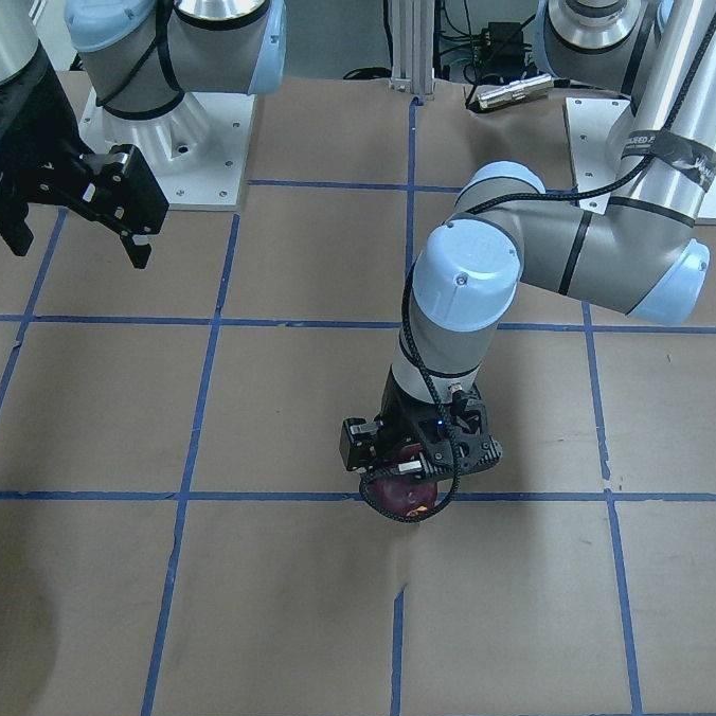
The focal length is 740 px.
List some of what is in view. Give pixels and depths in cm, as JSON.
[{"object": "aluminium frame post", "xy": [413, 22], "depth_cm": 109.0}]
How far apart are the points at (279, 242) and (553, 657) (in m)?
0.654
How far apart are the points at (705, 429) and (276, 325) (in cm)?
56.2
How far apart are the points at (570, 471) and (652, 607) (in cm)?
17.7
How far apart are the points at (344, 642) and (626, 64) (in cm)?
78.9
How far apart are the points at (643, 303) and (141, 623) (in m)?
0.600
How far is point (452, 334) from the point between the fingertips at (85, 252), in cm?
29.0
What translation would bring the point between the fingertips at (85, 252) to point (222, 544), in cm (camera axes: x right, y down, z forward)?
2.5, 27.8, 24.8
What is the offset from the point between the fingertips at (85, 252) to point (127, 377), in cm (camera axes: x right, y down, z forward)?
-12.3, 9.2, 34.2
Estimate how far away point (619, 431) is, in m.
0.910
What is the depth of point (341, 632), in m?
0.773
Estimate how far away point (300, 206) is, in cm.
106.1
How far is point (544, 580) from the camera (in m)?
0.811
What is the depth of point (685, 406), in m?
0.932
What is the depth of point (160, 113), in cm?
99.5
